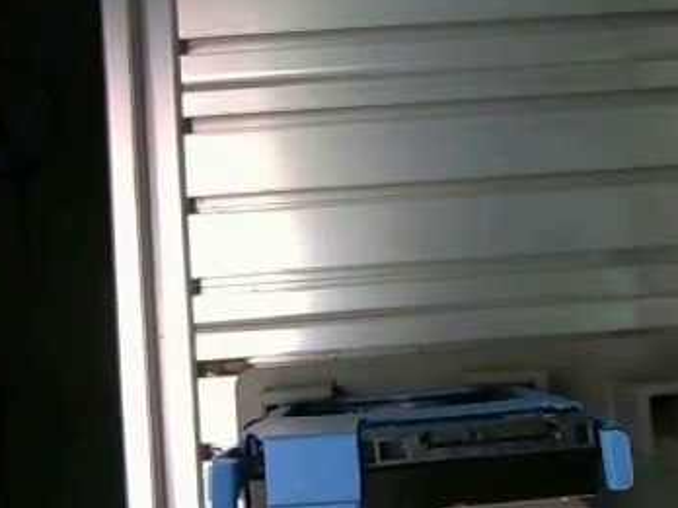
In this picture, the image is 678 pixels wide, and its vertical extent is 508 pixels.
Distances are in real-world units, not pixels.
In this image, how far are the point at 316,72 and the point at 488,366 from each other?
0.544 feet

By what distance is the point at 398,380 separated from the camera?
1.197ft

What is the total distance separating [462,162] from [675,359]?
0.140 m

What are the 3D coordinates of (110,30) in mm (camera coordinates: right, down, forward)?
(-112, -110, 386)

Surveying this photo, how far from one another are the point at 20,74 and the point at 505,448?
3.951 ft

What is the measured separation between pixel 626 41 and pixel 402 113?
4.65 inches

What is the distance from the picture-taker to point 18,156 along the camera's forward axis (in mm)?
1224

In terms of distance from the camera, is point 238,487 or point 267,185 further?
point 267,185

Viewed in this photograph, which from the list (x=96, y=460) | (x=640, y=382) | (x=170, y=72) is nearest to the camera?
(x=640, y=382)

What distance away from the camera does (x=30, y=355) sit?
1198mm

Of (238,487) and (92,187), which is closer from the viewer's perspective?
(238,487)

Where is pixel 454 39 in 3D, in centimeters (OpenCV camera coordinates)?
(5.8, -10.6, 38.1)

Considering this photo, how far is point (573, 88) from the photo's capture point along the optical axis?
0.377 m

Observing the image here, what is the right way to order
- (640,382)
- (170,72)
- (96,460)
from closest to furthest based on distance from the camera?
(640,382), (170,72), (96,460)

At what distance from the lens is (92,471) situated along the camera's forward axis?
3.882 feet

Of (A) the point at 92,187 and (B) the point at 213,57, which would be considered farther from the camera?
(A) the point at 92,187

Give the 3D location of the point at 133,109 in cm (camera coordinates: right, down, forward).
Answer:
(-10.0, -7.0, 38.3)

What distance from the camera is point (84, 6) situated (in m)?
1.245

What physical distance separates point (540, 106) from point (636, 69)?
0.052 meters

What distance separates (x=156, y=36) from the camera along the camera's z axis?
0.385 m

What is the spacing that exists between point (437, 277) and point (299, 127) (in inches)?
3.92

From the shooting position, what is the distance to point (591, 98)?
0.376 m

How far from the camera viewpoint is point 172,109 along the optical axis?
38.2 centimetres
